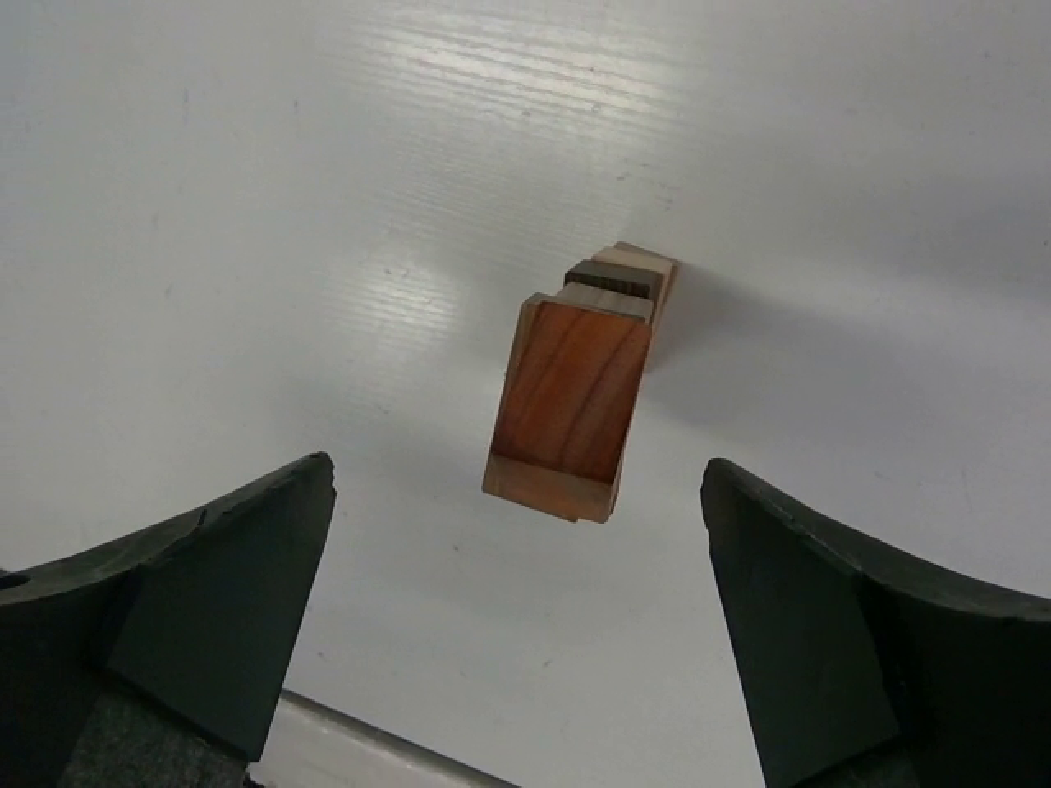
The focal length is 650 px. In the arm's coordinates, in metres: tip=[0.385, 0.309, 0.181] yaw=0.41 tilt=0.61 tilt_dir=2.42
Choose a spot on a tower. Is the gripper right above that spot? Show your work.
Tower: at (565, 411)
Spot straight below the gripper: (554, 421)
Gap right in the image: about 0.004 m
Gap up in the image: about 0.004 m
Image right, in the arm's axes = (cos(yaw), sin(yaw)) = (cos(0.41), sin(0.41)) = (0.917, 0.399)
Image up, in the arm's axes = (-sin(yaw), cos(yaw)) = (-0.399, 0.917)
Move = gap right * image right + gap up * image up = 0.004 * (0.917, 0.399) + 0.004 * (-0.399, 0.917) = (0.002, 0.005) m
Goal = tip + move = (0.385, 0.309) + (0.002, 0.005) = (0.387, 0.314) m
Length of the move = sqrt(0.002^2 + 0.005^2) = 0.005 m
Lined up (within 0.02 m)? 0.005 < 0.02, so yes
